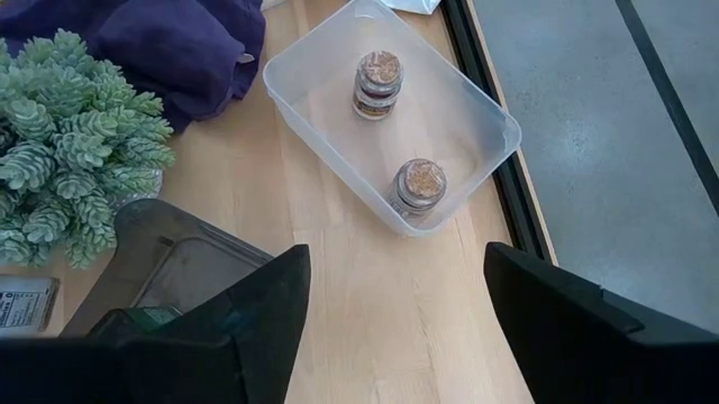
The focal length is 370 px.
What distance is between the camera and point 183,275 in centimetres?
30.4

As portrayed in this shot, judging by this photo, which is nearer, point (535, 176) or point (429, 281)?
point (429, 281)

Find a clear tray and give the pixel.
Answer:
(472,107)

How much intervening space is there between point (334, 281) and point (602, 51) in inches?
64.30

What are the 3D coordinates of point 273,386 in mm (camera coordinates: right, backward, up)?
(-18, -76, -39)

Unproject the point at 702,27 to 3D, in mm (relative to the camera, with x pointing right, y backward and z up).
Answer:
(1419, -1494, 723)

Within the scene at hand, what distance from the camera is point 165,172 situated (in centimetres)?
32.6

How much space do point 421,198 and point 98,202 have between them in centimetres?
21.9

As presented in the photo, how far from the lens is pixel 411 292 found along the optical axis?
31.9 centimetres

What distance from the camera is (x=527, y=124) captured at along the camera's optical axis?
1.32 metres

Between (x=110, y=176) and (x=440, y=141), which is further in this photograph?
(x=440, y=141)

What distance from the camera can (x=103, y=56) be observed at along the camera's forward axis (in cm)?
28.5

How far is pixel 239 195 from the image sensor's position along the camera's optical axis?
328mm

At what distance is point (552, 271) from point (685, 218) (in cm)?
161.7

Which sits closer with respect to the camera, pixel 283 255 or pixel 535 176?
pixel 283 255

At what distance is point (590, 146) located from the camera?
131.3cm

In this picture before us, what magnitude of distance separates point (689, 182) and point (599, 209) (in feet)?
1.23

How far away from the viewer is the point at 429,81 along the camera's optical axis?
33.2 centimetres
